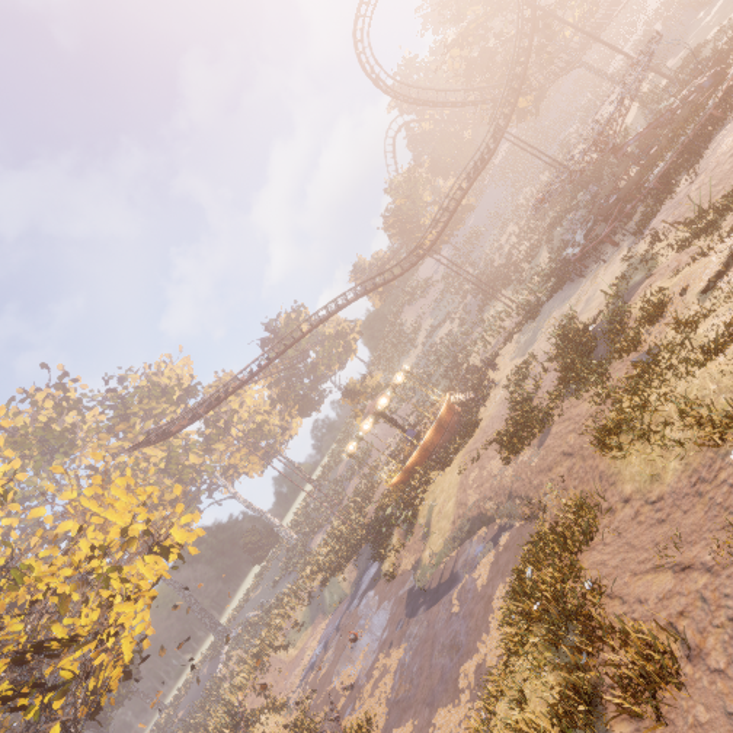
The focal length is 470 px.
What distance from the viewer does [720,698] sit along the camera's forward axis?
18.2 feet

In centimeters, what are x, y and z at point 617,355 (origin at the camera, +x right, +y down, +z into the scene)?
(738, -38, 1395)

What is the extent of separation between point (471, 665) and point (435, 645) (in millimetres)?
2956

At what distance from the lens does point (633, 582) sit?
799 cm

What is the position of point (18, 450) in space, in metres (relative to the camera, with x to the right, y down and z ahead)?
(-41.02, 9.65, 54.51)

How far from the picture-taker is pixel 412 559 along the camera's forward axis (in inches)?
887

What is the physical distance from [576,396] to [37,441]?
6075cm

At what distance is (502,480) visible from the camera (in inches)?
651

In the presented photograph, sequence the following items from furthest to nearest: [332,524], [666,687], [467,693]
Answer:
1. [332,524]
2. [467,693]
3. [666,687]

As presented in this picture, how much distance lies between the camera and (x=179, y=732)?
4954 cm

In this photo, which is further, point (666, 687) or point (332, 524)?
point (332, 524)

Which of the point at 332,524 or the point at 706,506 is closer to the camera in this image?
the point at 706,506

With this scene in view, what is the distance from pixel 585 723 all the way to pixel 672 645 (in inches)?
65.3

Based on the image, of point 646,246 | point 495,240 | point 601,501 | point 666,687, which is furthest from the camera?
point 495,240

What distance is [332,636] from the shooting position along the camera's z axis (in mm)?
28764

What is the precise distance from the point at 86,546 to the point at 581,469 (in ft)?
50.9

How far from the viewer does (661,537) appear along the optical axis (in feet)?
26.7

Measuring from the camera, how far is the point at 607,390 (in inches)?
505

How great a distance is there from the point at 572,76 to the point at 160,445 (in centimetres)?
8591

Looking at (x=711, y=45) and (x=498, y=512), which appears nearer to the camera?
(x=498, y=512)

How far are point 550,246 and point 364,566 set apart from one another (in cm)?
3046

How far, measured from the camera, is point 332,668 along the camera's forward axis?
2421 centimetres

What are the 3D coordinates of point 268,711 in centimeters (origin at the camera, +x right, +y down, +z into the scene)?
(-555, 1923, 2755)
